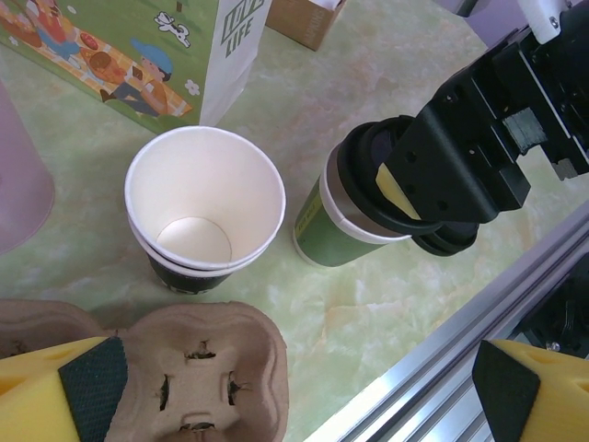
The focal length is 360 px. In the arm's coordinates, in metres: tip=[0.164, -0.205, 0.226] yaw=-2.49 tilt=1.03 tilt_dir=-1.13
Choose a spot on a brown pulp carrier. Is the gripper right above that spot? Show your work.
Brown pulp carrier: at (202, 368)
Going straight down, the gripper lands at: (209, 380)
Gap right in the picture ≈ -0.006 m
Gap up in the picture ≈ 0.007 m
Picture right, in the arm's axes = (cos(yaw), sin(yaw)) = (cos(-2.49), sin(-2.49)) = (-0.795, -0.606)
Picture up, in the arm's axes = (-sin(yaw), cos(yaw)) = (0.606, -0.795)
Move = gap right × picture right + gap up × picture up = -0.006 × (-0.795, -0.606) + 0.007 × (0.606, -0.795) = (0.009, -0.002) m
Goal = tip + move = (0.164, -0.205) + (0.009, -0.002) = (0.173, -0.207) m
Length of the move = √(0.009² + (-0.002)²) = 0.009 m
Lined up (within 0.02 m)? 0.009 < 0.02, so yes
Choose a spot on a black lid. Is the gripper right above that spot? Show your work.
Black lid: at (368, 175)
Going straight down, the gripper lands at: (209, 380)
Gap right in the picture ≈ 0.069 m
Gap up in the picture ≈ 0.113 m
Picture right, in the arm's axes = (cos(yaw), sin(yaw)) = (cos(-2.49), sin(-2.49)) = (-0.795, -0.606)
Picture up, in the arm's axes = (-sin(yaw), cos(yaw)) = (0.606, -0.795)
Move = gap right × picture right + gap up × picture up = 0.069 × (-0.795, -0.606) + 0.113 × (0.606, -0.795) = (0.014, -0.132) m
Goal = tip + move = (0.164, -0.205) + (0.014, -0.132) = (0.178, -0.337) m
Length of the move = √(0.014² + (-0.132)²) = 0.133 m
Lined up (within 0.02 m)? 0.133 ≥ 0.02, so no
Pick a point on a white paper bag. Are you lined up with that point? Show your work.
White paper bag: at (138, 46)
Going straight down, the gripper lands at: (209, 380)
Gap right in the picture ≈ -0.091 m
Gap up in the picture ≈ 0.223 m
Picture right, in the arm's axes = (cos(yaw), sin(yaw)) = (cos(-2.49), sin(-2.49)) = (-0.795, -0.606)
Picture up, in the arm's axes = (-sin(yaw), cos(yaw)) = (0.606, -0.795)
Move = gap right × picture right + gap up × picture up = -0.091 × (-0.795, -0.606) + 0.223 × (0.606, -0.795) = (0.207, -0.122) m
Goal = tip + move = (0.164, -0.205) + (0.207, -0.122) = (0.371, -0.327) m
Length of the move = √(0.207² + (-0.122)²) = 0.240 m
Lined up (within 0.02 m)? 0.240 ≥ 0.02, so no
